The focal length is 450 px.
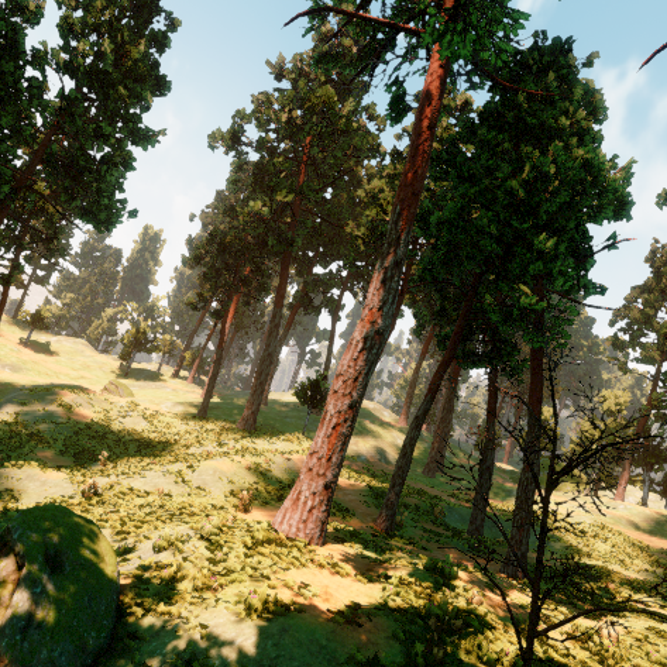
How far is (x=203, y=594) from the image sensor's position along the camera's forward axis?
9659 millimetres

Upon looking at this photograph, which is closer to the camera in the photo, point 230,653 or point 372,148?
point 230,653

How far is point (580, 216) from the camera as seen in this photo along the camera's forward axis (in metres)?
19.4

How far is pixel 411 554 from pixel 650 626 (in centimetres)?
618

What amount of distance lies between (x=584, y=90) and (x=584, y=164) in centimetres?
571

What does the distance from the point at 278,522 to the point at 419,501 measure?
16.2m

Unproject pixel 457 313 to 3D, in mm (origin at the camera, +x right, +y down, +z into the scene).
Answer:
(7406, -1289, 28528)

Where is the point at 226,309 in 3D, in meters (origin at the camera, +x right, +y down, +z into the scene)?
(-9.34, -2.12, 37.88)

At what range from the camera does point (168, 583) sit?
32.2 feet

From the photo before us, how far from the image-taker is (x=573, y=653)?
10.7m

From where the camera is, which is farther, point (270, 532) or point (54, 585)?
point (270, 532)

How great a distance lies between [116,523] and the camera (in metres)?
13.6

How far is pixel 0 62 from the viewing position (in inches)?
765

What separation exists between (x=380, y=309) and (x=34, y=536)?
10791 mm

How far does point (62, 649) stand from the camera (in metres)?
7.36

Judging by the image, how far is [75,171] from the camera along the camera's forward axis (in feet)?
77.1

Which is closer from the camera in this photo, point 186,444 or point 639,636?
point 639,636

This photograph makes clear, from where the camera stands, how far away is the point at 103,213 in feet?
75.8

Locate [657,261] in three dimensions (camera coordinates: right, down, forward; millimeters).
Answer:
(36219, -8331, 54874)

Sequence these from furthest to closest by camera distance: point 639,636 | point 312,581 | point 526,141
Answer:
point 526,141
point 639,636
point 312,581

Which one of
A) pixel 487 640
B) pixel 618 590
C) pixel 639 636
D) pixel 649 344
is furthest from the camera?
pixel 649 344

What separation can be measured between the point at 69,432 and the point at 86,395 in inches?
281

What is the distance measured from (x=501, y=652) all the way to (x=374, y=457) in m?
31.3
